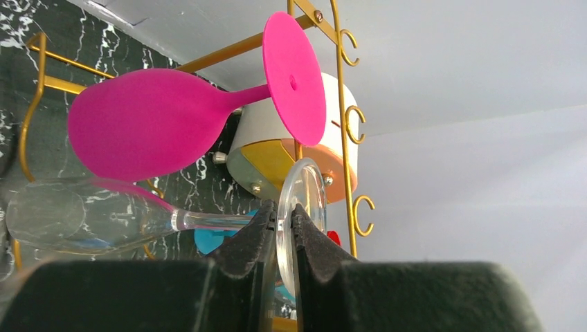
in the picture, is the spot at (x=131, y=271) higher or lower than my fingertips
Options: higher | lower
lower

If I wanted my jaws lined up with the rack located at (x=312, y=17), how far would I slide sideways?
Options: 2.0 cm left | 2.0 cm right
2.0 cm right

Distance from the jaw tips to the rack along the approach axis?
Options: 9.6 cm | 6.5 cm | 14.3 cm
14.3 cm

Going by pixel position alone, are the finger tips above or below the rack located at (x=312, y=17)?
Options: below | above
below

